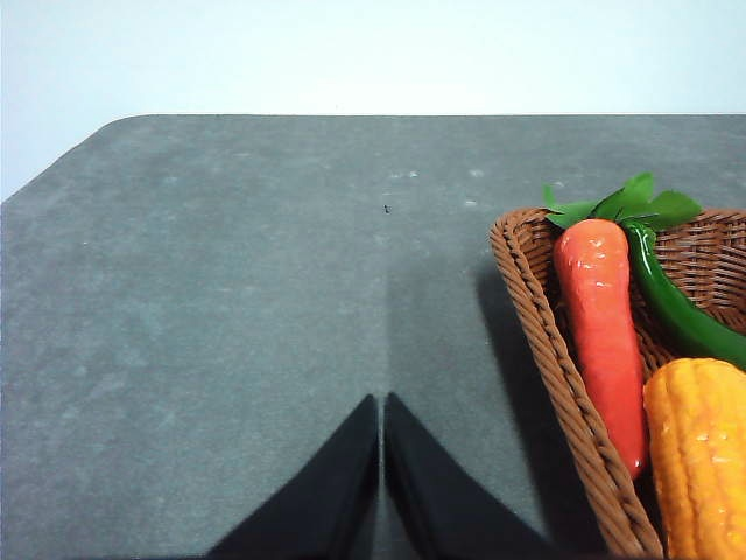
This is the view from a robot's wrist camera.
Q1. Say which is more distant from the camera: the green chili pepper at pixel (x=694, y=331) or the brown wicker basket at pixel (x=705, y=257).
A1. The brown wicker basket

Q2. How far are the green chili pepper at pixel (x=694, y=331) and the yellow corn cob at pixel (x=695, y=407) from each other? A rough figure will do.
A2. 9 cm

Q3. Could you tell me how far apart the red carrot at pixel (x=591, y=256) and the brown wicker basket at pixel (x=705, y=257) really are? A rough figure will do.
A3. 11 cm

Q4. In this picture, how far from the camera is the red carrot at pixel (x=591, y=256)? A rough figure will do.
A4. 29 cm

